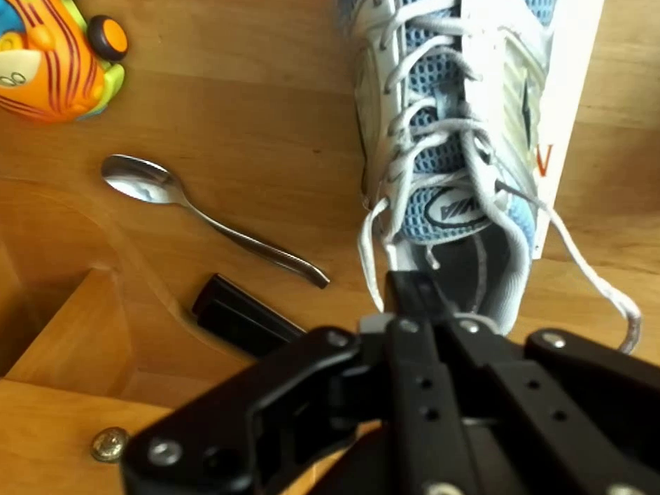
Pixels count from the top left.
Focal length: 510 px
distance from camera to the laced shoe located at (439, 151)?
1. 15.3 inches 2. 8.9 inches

2

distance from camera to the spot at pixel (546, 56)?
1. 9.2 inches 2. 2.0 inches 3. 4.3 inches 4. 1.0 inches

1

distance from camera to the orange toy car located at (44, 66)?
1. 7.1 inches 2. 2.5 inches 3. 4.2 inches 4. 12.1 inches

4

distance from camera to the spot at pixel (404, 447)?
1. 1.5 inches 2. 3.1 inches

2

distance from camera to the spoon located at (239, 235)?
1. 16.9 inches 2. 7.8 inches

1

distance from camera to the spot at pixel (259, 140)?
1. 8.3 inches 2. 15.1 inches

2

